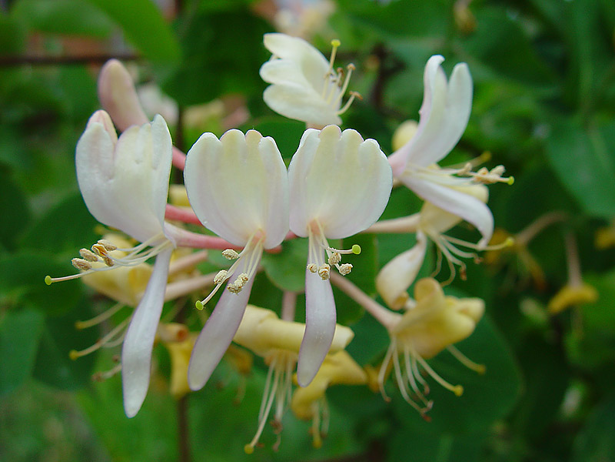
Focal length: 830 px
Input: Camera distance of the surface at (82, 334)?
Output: ~14.3 cm
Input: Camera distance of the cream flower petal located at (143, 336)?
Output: ~10.1 cm
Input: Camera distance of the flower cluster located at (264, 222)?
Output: ~10.1 cm
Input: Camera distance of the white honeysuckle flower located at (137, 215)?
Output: ~10.4 cm
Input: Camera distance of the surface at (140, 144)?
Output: ~10.2 cm
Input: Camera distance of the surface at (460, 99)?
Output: ~11.5 cm
